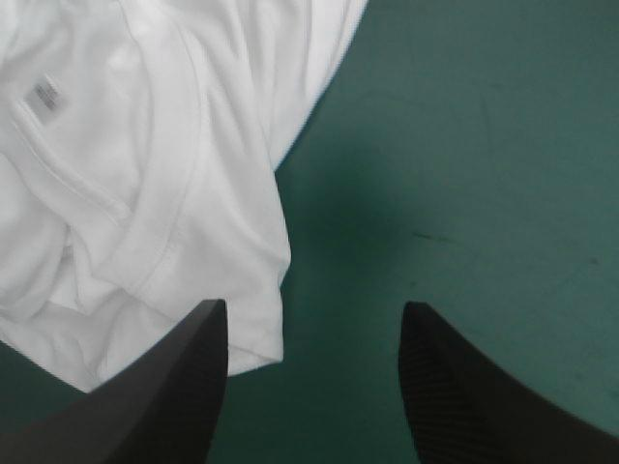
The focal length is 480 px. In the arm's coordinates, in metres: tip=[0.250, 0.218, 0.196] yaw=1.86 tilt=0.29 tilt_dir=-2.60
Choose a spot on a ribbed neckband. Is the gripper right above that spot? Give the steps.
Ribbed neckband: at (168, 208)
Going straight down, the gripper lands at: (327, 255)
Offset right in the image ≈ -0.070 m
Offset up in the image ≈ 0.024 m
Image right, in the arm's axes = (cos(yaw), sin(yaw)) = (cos(1.86), sin(1.86)) = (-0.285, 0.958)
Image up, in the arm's axes = (-sin(yaw), cos(yaw)) = (-0.958, -0.285)
Move = offset right * image right + offset up * image up = -0.070 * (-0.285, 0.958) + 0.024 * (-0.958, -0.285) = (-0.003, -0.074) m
Target = tip + move = (0.250, 0.218) + (-0.003, -0.074) = (0.247, 0.144) m
Length of the move = sqrt((-0.003)^2 + (-0.074)^2) = 0.074 m
Lined up (within 0.02 m)? 0.074 >= 0.02, so no
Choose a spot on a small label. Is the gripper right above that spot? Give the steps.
Small label: at (44, 97)
Going straight down, the gripper lands at: (327, 255)
Offset right in the image ≈ -0.112 m
Offset up in the image ≈ 0.069 m
Image right, in the arm's axes = (cos(yaw), sin(yaw)) = (cos(1.86), sin(1.86)) = (-0.285, 0.958)
Image up, in the arm's axes = (-sin(yaw), cos(yaw)) = (-0.958, -0.285)
Move = offset right * image right + offset up * image up = -0.112 * (-0.285, 0.958) + 0.069 * (-0.958, -0.285) = (-0.034, -0.127) m
Target = tip + move = (0.250, 0.218) + (-0.034, -0.127) = (0.216, 0.091) m
Length of the move = sqrt((-0.034)^2 + (-0.127)^2) = 0.131 m
Lined up (within 0.02 m)? 0.131 >= 0.02, so no
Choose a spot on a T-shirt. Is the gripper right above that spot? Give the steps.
T-shirt: at (146, 174)
Going straight down, the gripper lands at: (327, 255)
Offset right in the image ≈ -0.079 m
Offset up in the image ≈ 0.039 m
Image right, in the arm's axes = (cos(yaw), sin(yaw)) = (cos(1.86), sin(1.86)) = (-0.285, 0.958)
Image up, in the arm's axes = (-sin(yaw), cos(yaw)) = (-0.958, -0.285)
Move = offset right * image right + offset up * image up = -0.079 * (-0.285, 0.958) + 0.039 * (-0.958, -0.285) = (-0.015, -0.087) m
Target = tip + move = (0.250, 0.218) + (-0.015, -0.087) = (0.235, 0.131) m
Length of the move = sqrt((-0.015)^2 + (-0.087)^2) = 0.088 m
Lined up (within 0.02 m)? 0.088 >= 0.02, so no
